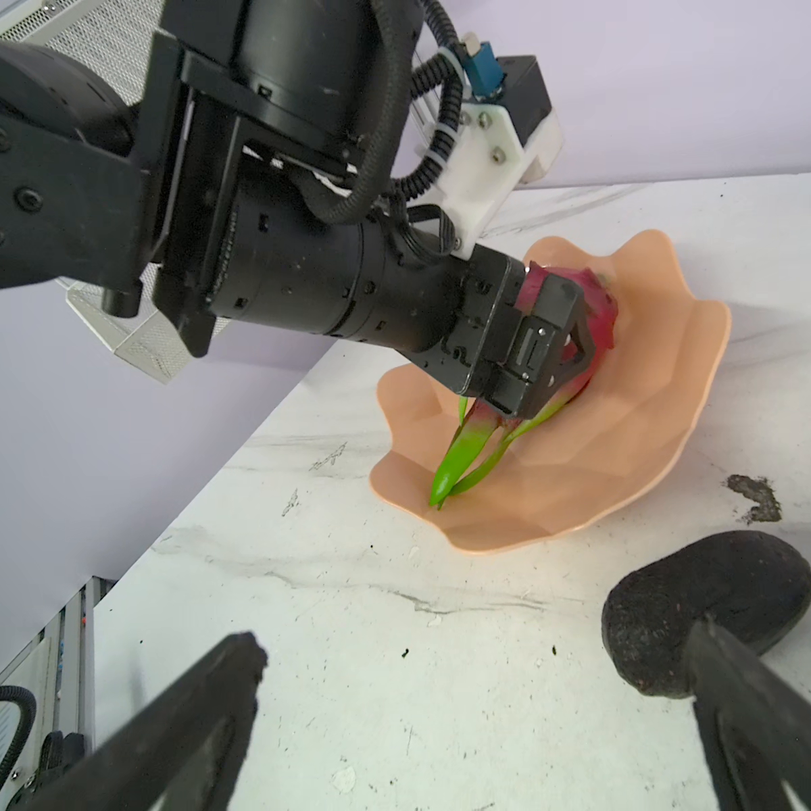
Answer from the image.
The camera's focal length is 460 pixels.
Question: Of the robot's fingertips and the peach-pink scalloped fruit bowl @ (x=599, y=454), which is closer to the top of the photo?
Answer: the peach-pink scalloped fruit bowl @ (x=599, y=454)

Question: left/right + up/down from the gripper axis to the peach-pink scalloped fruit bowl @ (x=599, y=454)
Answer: 8.6 centimetres right, 8.0 centimetres down

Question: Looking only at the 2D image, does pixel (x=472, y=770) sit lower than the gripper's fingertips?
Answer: yes

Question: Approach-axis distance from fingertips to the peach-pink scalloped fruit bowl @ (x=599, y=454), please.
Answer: 19.5 centimetres

